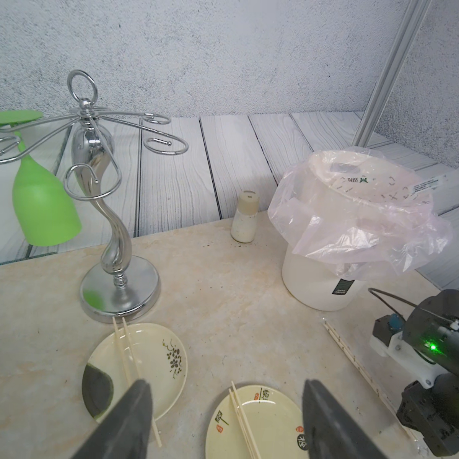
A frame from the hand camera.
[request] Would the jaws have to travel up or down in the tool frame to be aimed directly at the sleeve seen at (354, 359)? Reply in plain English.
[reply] In the gripper's own frame, the vertical direction toward the sleeve seen at (354, 359) is down.
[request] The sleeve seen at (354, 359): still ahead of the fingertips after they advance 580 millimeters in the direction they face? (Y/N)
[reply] N
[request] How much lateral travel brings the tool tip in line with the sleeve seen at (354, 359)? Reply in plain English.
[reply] Measured sideways from the fingers, the position of the sleeve seen at (354, 359) is 233 millimeters right.
